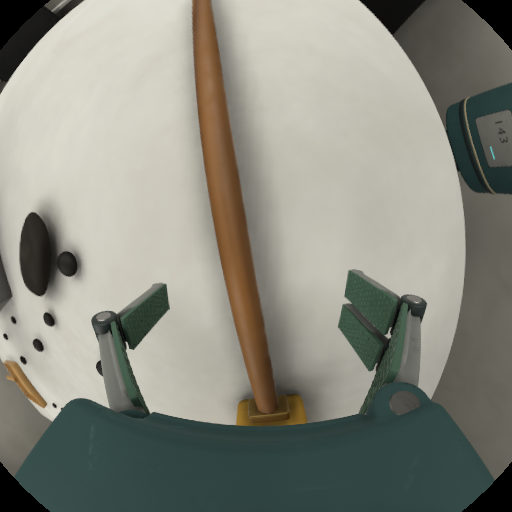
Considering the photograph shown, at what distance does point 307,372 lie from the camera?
0.867 feet

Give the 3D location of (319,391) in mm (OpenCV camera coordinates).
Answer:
(111, 236, 277)

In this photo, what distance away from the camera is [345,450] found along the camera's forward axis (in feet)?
0.076

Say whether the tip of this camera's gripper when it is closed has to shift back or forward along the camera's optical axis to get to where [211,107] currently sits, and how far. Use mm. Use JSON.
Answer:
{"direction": "back", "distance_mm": 24}

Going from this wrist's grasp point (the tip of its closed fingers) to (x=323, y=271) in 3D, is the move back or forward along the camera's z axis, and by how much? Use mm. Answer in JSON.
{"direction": "forward", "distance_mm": 56}

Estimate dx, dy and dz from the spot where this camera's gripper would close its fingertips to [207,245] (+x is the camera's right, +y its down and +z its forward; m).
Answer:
(-0.055, -0.052, 0.049)

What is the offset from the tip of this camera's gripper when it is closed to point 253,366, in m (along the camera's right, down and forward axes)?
(-0.003, 0.084, 0.027)

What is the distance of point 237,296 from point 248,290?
0.012 metres

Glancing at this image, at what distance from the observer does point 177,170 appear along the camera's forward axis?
0.200 meters

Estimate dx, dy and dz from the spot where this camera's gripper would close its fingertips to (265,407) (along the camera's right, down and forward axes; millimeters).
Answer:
(13, 166, 43)

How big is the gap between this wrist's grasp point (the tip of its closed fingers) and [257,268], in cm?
6.1

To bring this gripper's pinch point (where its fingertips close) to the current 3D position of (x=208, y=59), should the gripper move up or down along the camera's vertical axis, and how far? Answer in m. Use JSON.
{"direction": "up", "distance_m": 0.252}

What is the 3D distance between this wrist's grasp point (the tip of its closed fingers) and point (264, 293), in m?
0.063

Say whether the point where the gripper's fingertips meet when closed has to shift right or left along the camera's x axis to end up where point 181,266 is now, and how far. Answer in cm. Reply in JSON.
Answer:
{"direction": "left", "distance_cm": 8.9}

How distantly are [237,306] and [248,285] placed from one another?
24 millimetres

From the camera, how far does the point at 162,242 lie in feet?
0.719

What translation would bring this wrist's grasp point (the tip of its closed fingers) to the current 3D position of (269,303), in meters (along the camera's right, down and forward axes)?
(0.016, 0.018, 0.065)

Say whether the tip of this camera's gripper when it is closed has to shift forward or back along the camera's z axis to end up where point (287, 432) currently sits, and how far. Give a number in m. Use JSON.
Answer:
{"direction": "back", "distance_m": 0.137}

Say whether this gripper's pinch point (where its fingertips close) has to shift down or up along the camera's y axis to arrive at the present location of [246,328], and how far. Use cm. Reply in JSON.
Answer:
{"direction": "down", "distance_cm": 3.2}

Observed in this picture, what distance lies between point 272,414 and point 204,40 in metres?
0.489
